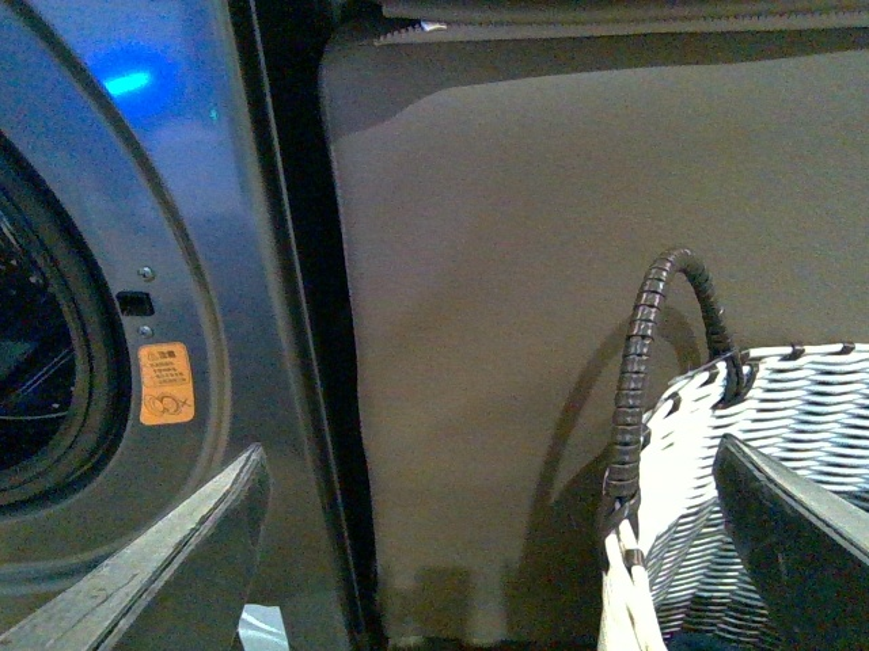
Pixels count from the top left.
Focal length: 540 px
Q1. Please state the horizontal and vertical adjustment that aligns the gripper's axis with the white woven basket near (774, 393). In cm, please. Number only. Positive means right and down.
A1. [20.3, 13.1]

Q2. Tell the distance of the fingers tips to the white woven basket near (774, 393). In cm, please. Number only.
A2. 31.1

